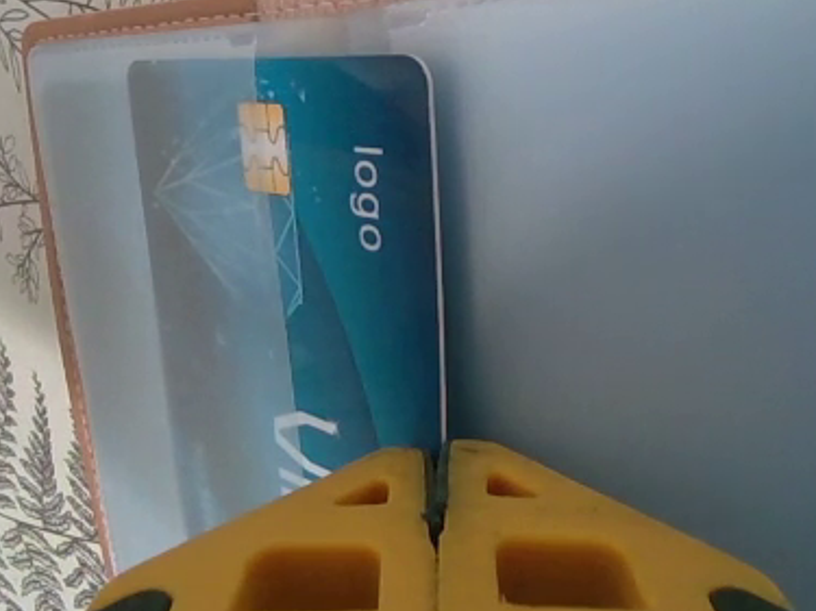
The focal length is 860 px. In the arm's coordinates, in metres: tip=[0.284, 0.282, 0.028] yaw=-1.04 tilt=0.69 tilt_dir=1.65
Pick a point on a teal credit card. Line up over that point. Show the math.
Teal credit card: at (312, 248)
Where the gripper would land: (485, 459)
Error right in the image ≈ -0.016 m
Error up in the image ≈ 0.026 m
Image right, in the arm's axes = (cos(yaw), sin(yaw)) = (cos(-1.04), sin(-1.04)) = (0.506, -0.862)
Image up, in the arm's axes = (-sin(yaw), cos(yaw)) = (0.862, 0.506)
Move = error right × image right + error up × image up = -0.016 × (0.506, -0.862) + 0.026 × (0.862, 0.506) = (0.014, 0.027) m
New position = tip + move = (0.284, 0.282) + (0.014, 0.027) = (0.298, 0.309) m
Distance to move = √(0.014² + 0.027²) = 0.030 m
Lined up before the move (within 0.02 m)? 0.030 ≥ 0.02, so no
